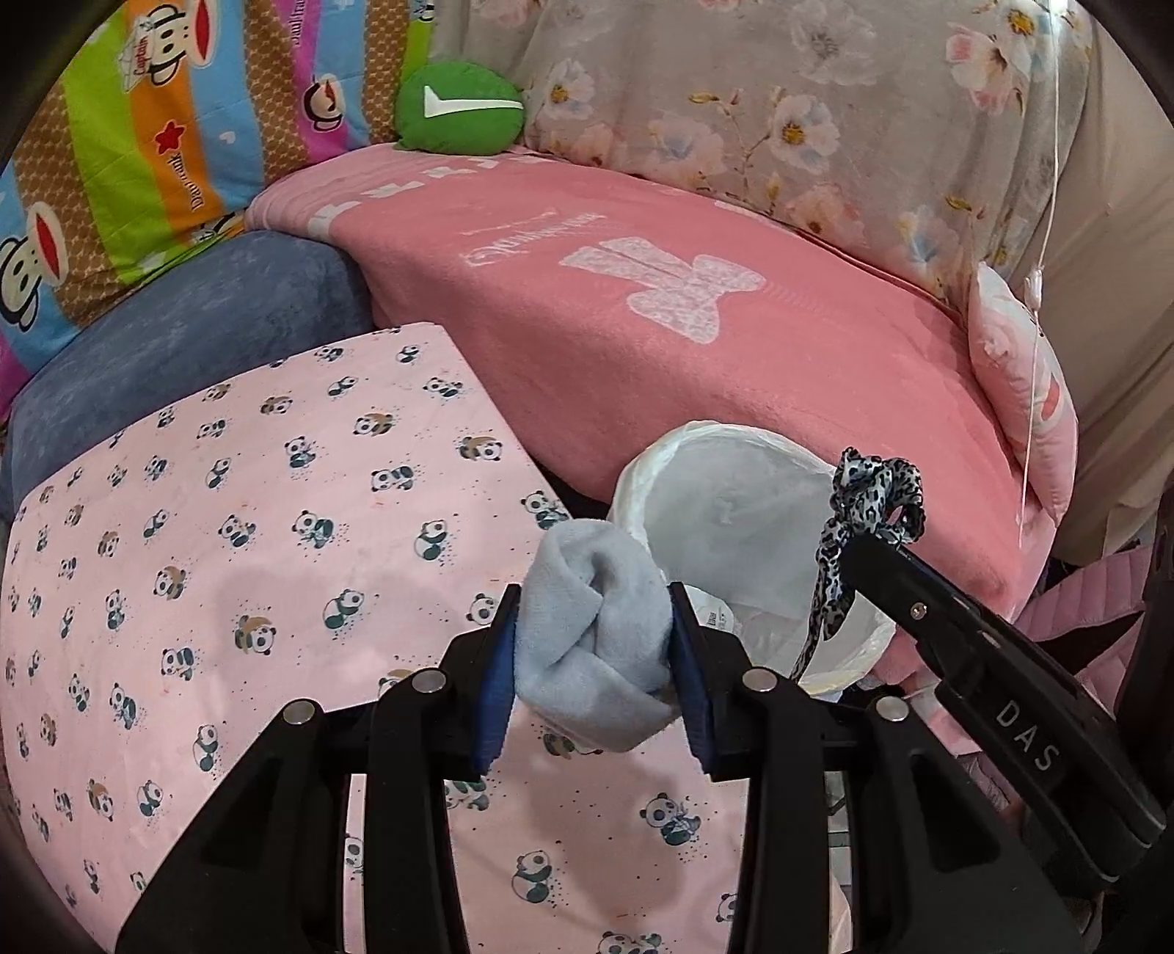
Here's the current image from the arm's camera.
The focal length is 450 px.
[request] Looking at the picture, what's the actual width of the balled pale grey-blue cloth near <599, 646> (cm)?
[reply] I'd estimate 3.5 centimetres.
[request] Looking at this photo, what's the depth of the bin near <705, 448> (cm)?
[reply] Roughly 40.0 centimetres from the viewpoint.
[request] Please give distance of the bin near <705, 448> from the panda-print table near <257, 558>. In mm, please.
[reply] It comes to 379 millimetres.
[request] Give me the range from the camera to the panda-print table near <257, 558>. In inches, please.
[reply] 9.9 inches, roughly.
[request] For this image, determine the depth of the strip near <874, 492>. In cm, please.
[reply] That's 13.2 centimetres.
